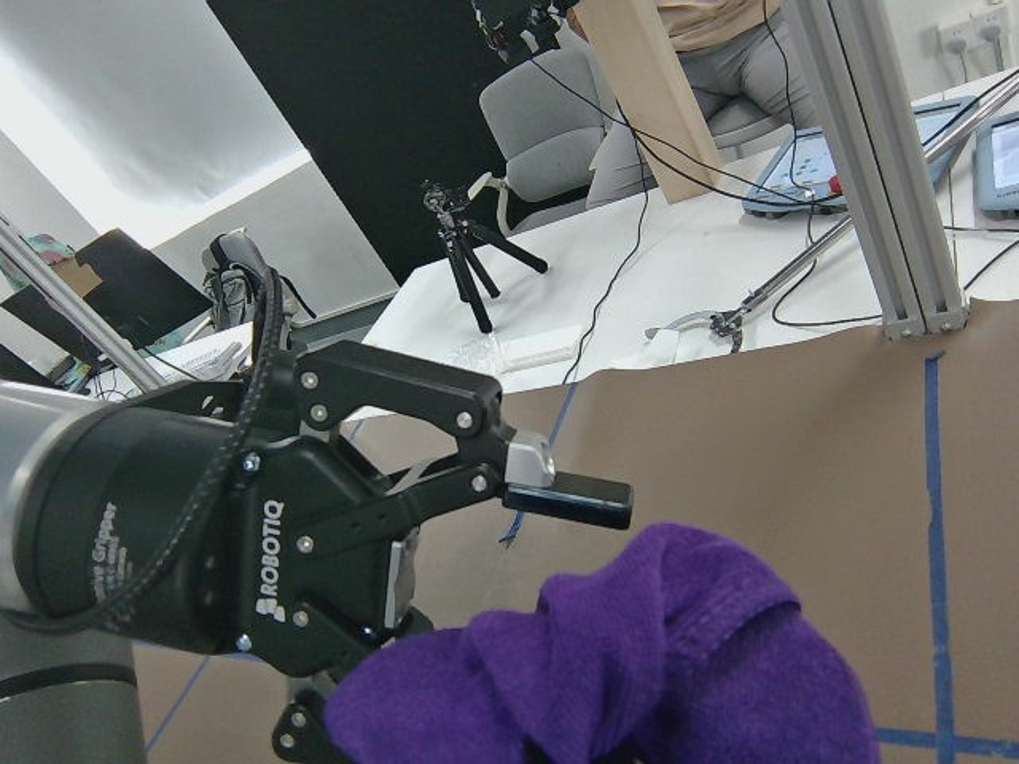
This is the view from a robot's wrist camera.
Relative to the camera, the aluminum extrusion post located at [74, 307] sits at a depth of 119.1 cm.
